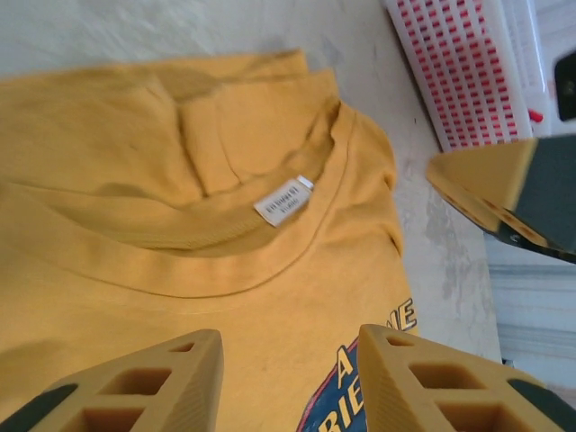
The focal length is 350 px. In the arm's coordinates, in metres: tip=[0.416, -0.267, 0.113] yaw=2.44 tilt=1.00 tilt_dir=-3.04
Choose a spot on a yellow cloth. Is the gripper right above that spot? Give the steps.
Yellow cloth: at (137, 245)
Where the gripper would land: (163, 322)
Gap right in the picture ≈ -0.012 m
Gap up in the picture ≈ 0.030 m
Picture right, in the arm's axes = (cos(yaw), sin(yaw)) = (cos(2.44), sin(2.44)) = (-0.764, 0.645)
Picture up, in the arm's axes = (-sin(yaw), cos(yaw)) = (-0.645, -0.764)
Move = gap right * picture right + gap up * picture up = -0.012 * (-0.764, 0.645) + 0.030 * (-0.645, -0.764) = (-0.010, -0.031) m
Goal = tip + move = (0.416, -0.267) + (-0.010, -0.031) = (0.406, -0.298) m
Length of the move = sqrt((-0.010)^2 + (-0.031)^2) = 0.033 m
Lined up (within 0.02 m)? 0.033 >= 0.02, so no
